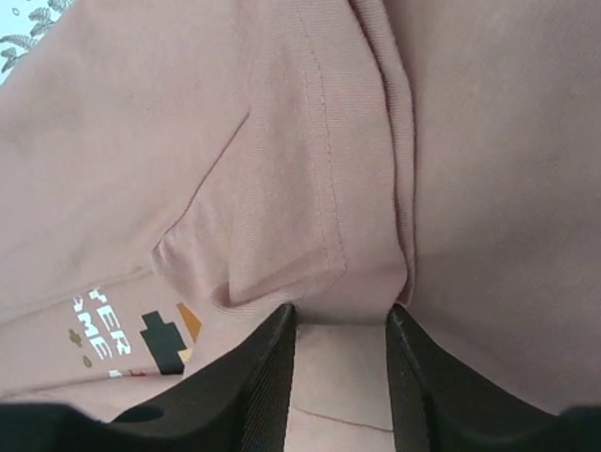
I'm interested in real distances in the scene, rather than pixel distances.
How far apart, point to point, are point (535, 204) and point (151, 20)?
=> ~5.4 inches.
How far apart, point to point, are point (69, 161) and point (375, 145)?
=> ~6.0 inches.
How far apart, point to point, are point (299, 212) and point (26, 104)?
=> ~5.6 inches.
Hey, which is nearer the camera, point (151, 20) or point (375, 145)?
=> Point (375, 145).
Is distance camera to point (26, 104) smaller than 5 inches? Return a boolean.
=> False
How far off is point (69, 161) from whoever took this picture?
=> ~9.5 inches.
